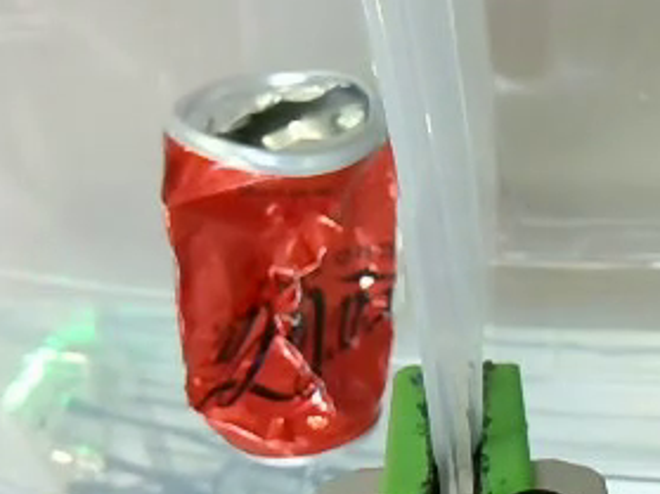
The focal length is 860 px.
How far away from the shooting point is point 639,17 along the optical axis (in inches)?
11.88

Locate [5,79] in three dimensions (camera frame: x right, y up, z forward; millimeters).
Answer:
(-172, 87, 428)

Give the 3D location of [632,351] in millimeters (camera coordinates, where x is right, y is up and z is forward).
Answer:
(138, -49, 377)

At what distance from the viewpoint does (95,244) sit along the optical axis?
46.3 cm

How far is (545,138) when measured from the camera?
1.119ft

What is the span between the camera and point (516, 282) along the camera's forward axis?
0.382 meters

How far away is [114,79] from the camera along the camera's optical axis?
0.398 meters

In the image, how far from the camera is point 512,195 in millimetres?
361

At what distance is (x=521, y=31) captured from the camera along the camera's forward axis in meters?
0.323

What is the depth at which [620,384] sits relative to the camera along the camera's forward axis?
38.8 centimetres

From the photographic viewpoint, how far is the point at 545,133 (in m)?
0.340

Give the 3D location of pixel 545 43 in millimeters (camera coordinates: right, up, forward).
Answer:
(83, 80, 322)
